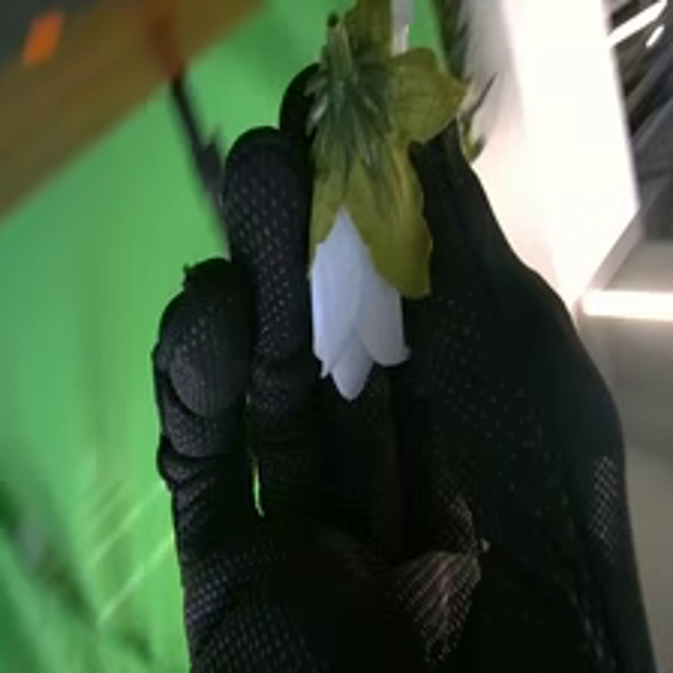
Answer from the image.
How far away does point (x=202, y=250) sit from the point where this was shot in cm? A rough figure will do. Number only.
106
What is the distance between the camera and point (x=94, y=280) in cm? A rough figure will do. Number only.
97
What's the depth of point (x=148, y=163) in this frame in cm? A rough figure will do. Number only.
99
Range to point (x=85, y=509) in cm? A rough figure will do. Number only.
103
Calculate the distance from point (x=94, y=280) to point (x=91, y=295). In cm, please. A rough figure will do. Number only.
3
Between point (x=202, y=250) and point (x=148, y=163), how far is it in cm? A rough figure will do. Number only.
20
